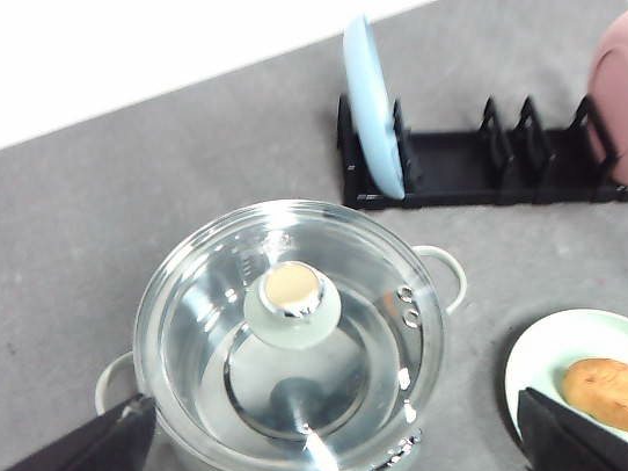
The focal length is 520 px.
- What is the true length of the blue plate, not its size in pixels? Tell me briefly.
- Roughly 17.9 cm at its longest.
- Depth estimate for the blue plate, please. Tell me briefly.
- Roughly 50.9 cm.
